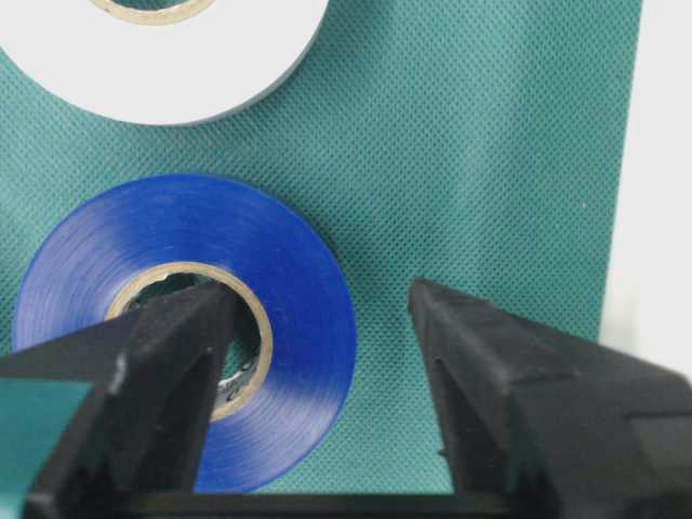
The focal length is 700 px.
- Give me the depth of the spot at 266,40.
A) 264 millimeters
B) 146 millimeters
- B)
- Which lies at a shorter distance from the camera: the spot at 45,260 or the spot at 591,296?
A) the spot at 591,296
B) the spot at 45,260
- B)
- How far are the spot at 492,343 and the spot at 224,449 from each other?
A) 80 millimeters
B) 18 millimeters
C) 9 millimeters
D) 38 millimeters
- A)
